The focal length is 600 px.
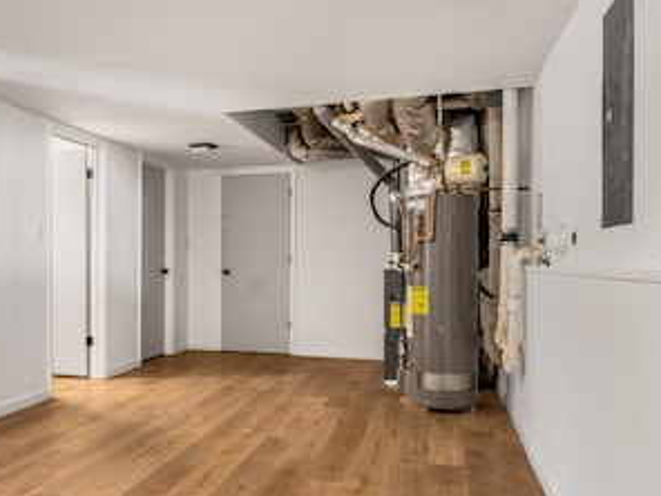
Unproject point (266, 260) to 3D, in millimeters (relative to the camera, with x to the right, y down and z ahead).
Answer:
(-766, 136, 6778)

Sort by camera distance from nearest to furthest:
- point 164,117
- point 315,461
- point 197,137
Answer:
point 315,461 < point 164,117 < point 197,137

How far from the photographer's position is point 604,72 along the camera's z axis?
2.34m

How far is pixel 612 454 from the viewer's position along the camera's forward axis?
1990 millimetres

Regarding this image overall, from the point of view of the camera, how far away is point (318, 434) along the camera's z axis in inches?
147

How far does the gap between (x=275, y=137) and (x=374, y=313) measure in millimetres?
2143

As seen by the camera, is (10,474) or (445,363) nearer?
(10,474)

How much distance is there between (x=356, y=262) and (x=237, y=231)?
4.63 ft

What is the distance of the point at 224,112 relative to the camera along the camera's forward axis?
4.29m

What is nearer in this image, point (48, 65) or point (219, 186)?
point (48, 65)

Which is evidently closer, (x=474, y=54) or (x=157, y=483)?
(x=157, y=483)

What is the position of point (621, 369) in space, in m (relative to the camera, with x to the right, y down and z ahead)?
(0.79, 0.34, 1.89)

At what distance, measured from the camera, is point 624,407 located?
188 centimetres

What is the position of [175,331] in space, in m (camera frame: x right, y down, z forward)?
(-1.81, 0.96, 6.70)

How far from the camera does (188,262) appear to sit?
697 centimetres

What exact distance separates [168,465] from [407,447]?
1.36 meters

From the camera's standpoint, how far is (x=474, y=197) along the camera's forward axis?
14.6ft

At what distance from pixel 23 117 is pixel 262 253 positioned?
3273 millimetres

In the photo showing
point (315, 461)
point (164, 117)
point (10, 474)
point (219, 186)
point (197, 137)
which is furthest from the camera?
point (219, 186)

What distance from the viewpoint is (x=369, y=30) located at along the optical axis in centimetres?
287

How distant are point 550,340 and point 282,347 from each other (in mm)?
4189

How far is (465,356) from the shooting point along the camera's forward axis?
173 inches

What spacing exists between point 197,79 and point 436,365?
2.52 meters
